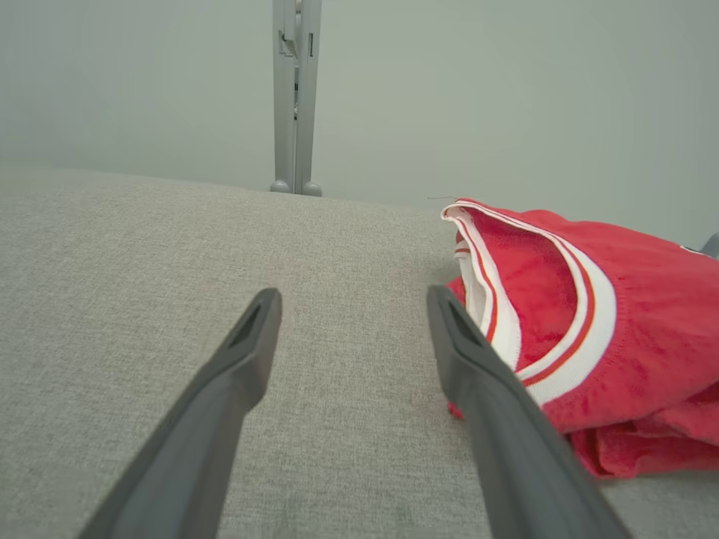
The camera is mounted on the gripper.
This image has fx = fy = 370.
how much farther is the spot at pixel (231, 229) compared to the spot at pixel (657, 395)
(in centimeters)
15.1 cm.
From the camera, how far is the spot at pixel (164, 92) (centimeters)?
52.9 cm.
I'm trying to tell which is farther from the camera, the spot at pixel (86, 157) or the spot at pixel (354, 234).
The spot at pixel (86, 157).
